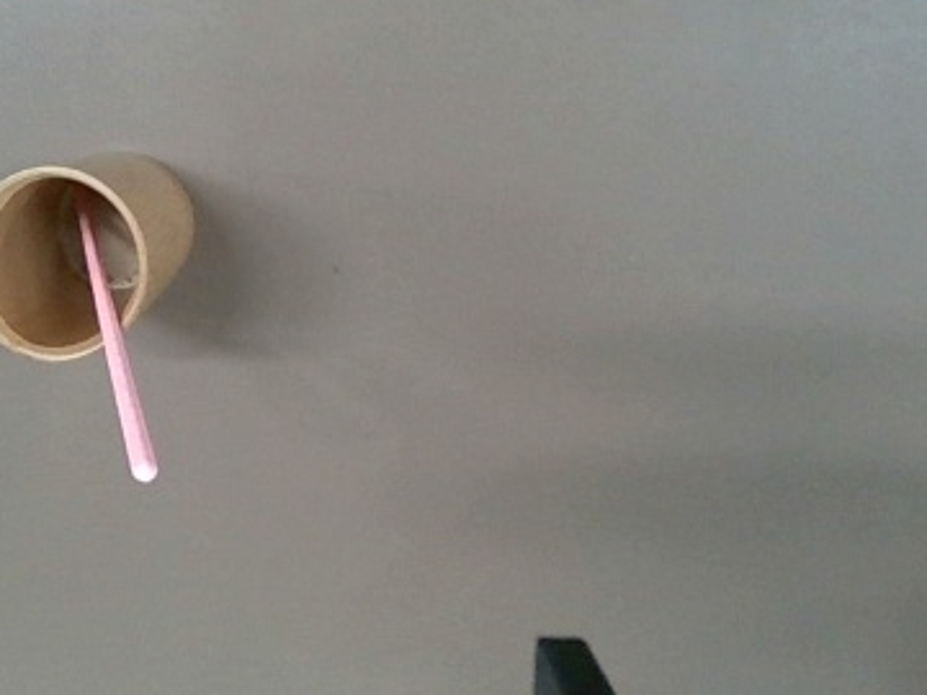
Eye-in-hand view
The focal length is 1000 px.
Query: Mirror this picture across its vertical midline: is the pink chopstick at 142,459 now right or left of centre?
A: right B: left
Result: A
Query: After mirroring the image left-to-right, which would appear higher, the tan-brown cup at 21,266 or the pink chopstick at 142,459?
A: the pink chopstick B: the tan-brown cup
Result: B
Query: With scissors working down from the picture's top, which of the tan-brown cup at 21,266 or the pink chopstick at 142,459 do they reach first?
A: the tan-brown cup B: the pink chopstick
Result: A
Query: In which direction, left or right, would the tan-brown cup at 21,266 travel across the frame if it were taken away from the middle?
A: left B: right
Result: A
